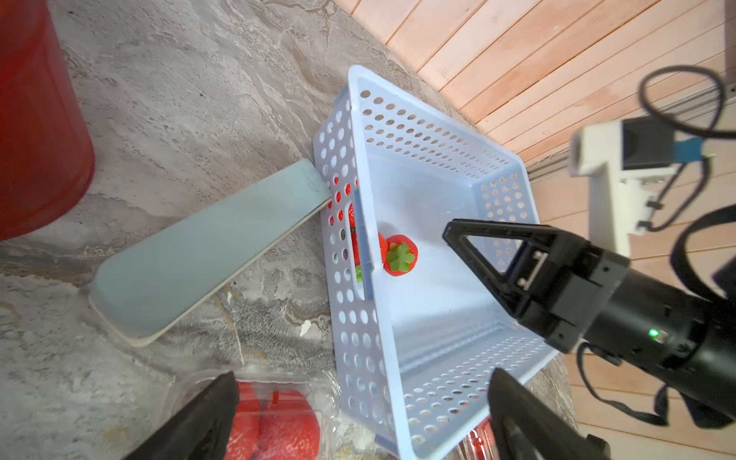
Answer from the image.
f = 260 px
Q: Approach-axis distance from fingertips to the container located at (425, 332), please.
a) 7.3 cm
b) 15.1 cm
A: b) 15.1 cm
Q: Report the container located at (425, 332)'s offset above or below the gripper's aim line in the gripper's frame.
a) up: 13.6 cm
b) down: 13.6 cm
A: b) down: 13.6 cm
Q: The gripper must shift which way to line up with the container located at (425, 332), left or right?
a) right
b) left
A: a) right
